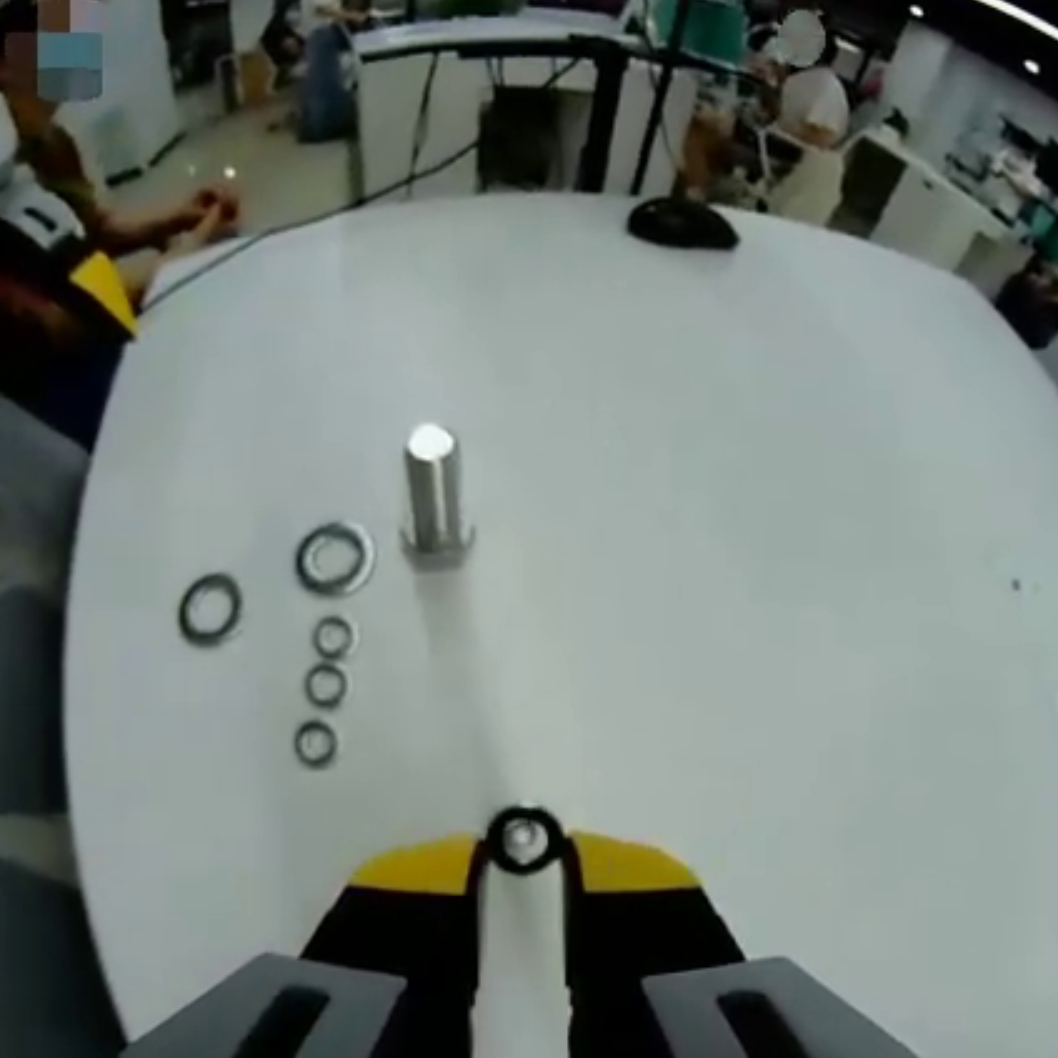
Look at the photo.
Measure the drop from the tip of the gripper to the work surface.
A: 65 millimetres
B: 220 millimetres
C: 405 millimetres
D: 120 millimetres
A
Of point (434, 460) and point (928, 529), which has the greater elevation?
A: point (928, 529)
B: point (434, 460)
B
